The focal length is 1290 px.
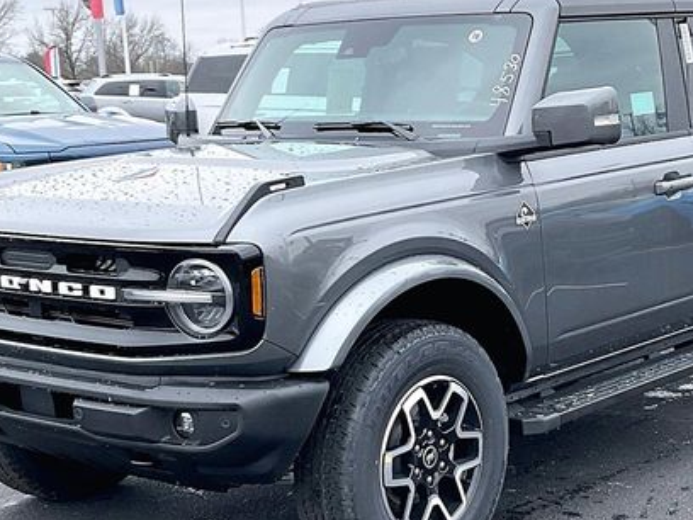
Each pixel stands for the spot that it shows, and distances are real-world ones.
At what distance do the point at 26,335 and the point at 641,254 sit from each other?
227 centimetres

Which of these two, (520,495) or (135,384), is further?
(520,495)

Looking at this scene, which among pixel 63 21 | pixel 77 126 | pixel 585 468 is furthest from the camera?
pixel 63 21

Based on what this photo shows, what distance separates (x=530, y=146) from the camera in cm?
445

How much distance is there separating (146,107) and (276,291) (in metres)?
16.7

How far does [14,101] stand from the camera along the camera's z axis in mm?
9990

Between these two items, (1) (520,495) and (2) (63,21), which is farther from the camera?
(2) (63,21)

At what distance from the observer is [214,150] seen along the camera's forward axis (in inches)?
192

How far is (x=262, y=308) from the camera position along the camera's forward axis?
11.8 feet

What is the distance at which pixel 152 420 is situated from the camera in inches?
143

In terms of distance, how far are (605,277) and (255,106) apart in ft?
5.35

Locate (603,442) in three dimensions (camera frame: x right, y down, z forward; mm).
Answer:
(1110, 788, 5517)

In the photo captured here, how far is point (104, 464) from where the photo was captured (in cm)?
396

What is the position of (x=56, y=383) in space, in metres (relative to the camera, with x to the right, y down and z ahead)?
(-0.85, 0.36, 3.83)

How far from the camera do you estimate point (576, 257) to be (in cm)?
458

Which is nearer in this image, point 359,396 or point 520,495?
point 359,396

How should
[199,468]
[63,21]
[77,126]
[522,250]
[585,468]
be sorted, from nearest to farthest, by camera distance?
[199,468] < [522,250] < [585,468] < [77,126] < [63,21]

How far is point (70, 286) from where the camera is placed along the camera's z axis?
3.85 metres

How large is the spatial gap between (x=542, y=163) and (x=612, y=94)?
0.34 metres

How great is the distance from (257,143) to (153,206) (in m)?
1.19

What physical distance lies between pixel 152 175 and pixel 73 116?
228 inches

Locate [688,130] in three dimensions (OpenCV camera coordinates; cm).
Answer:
(140, -53, 524)

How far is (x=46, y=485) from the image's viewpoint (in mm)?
4894
